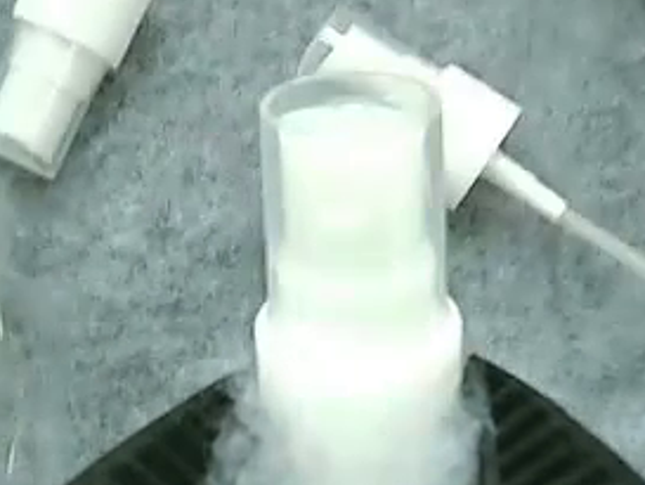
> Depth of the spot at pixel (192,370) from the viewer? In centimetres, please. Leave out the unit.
21.3
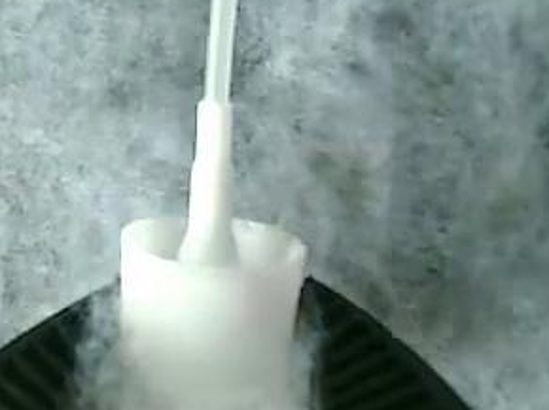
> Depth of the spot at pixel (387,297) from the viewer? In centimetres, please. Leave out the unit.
14.1
